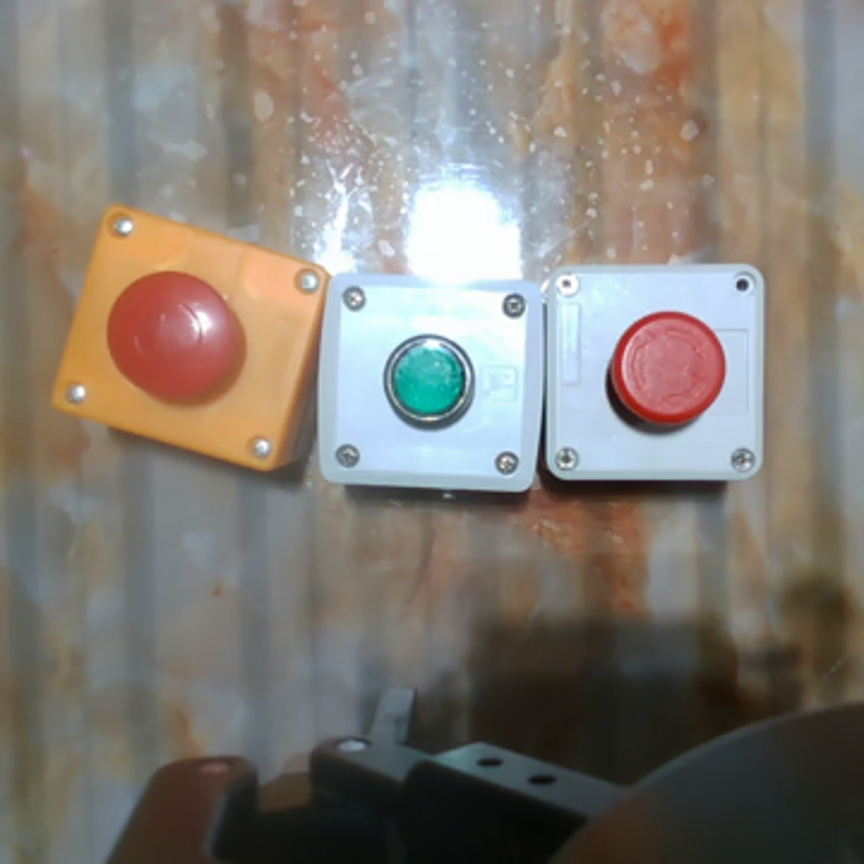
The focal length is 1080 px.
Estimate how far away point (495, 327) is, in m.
0.357
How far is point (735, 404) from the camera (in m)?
0.359
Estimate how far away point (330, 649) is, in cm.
43.2
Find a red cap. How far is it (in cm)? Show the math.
Location: (171, 332)
Opposite edges: (126, 289), (219, 382)
Span in pixels = √((219 − 126)² + (382 − 289)²) = 132 px
True span ≈ 4.1 cm
Distance from the camera = focal length × true span / span in pixels = 1080 × 4.1 / 132 = 33.5 cm
